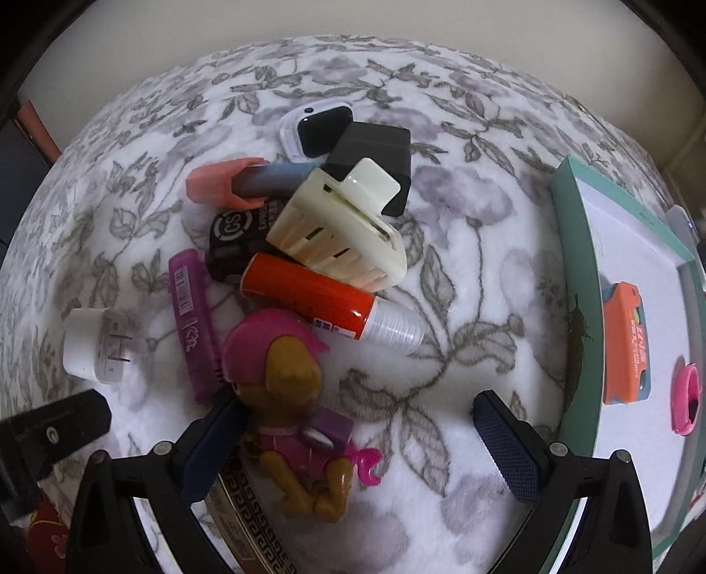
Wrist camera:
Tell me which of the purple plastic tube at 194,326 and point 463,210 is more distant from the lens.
Point 463,210 lies farther out.
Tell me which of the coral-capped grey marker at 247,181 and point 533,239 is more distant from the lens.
Point 533,239 lies farther out.
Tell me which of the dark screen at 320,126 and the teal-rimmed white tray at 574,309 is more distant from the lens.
The dark screen lies farther out.
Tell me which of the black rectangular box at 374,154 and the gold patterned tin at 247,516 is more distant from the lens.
The black rectangular box lies farther out.
